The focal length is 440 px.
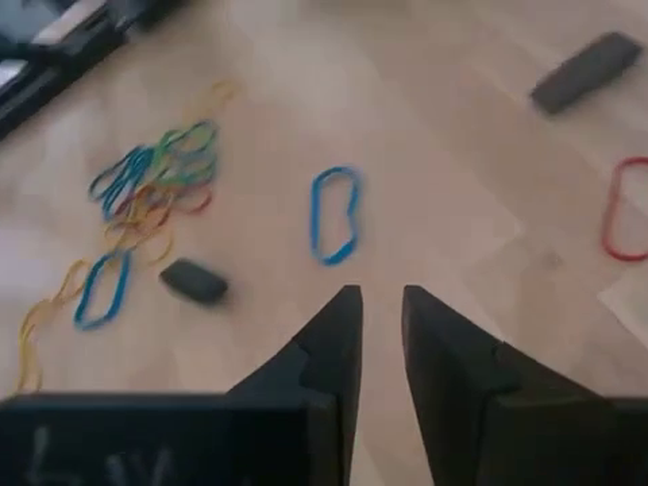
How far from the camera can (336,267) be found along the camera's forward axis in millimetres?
282

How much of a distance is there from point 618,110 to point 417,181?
0.123 metres

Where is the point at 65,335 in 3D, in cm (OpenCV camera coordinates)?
(-20.9, 7.5, 36.1)

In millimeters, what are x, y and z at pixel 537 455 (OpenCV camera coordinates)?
(25, 24, 49)

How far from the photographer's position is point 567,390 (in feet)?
0.194

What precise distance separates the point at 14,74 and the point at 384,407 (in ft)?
2.031

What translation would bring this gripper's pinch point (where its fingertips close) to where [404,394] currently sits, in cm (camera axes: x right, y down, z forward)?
(2.8, 6.3, 12.3)

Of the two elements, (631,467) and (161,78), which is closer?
(631,467)

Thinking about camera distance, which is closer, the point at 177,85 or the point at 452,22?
the point at 452,22

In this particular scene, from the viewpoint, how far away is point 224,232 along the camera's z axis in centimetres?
33.5

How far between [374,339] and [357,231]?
73 mm

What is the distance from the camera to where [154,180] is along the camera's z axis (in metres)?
0.396

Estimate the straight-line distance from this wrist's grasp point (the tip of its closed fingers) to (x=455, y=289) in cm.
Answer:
14.8

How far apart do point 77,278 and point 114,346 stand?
0.088m

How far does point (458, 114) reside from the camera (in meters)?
0.293

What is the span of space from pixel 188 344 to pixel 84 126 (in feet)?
1.059

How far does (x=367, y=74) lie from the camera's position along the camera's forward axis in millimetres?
344

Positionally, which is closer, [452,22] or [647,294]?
[647,294]

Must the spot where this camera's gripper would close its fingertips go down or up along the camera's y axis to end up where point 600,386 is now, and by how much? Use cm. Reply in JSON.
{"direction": "down", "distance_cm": 4.8}

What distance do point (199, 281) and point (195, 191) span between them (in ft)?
0.324

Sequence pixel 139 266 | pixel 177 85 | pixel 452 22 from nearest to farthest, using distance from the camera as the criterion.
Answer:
pixel 452 22 → pixel 139 266 → pixel 177 85

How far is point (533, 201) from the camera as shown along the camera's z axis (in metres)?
0.246

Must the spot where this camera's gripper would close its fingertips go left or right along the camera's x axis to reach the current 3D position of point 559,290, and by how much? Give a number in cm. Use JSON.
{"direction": "right", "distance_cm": 10.7}

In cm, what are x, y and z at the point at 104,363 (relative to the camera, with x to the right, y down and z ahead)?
(-16.2, 8.9, 32.9)

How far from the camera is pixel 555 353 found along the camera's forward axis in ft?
0.689

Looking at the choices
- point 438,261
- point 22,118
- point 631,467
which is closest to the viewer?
point 631,467

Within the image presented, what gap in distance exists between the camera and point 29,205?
0.468 metres
